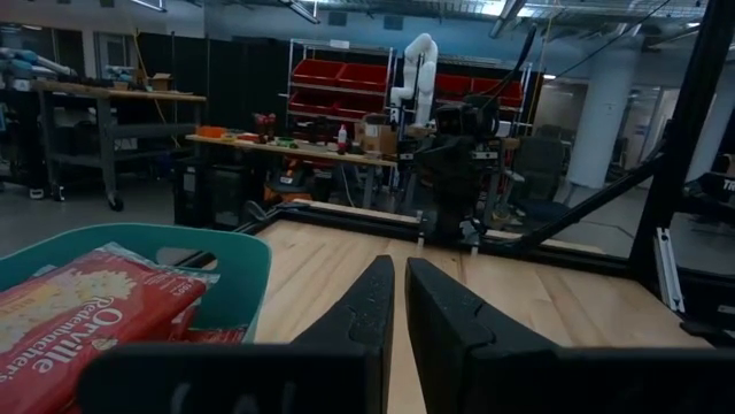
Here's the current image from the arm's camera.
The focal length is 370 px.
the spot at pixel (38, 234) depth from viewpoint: 267.0 centimeters
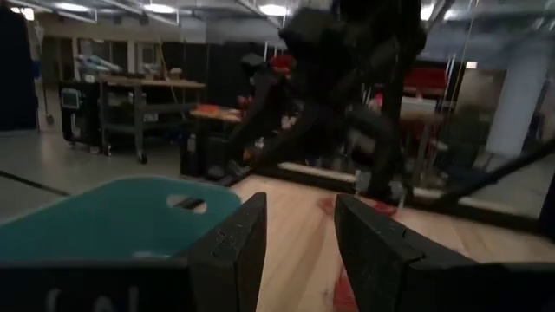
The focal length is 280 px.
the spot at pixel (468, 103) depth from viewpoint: 403.8 centimeters
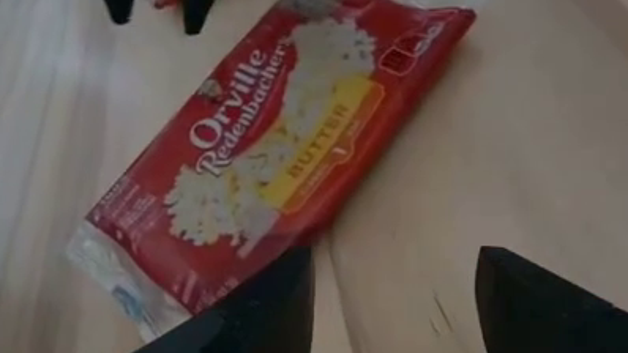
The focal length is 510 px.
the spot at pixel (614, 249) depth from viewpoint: 14.5 centimeters
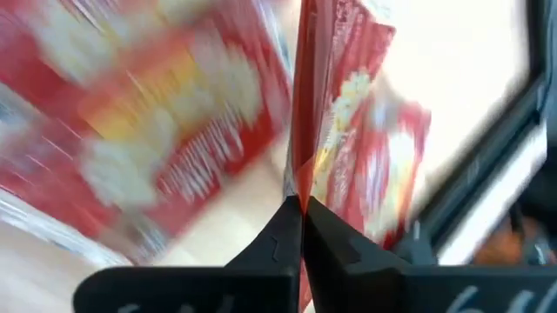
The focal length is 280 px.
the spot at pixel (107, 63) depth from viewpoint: 15.8 centimeters
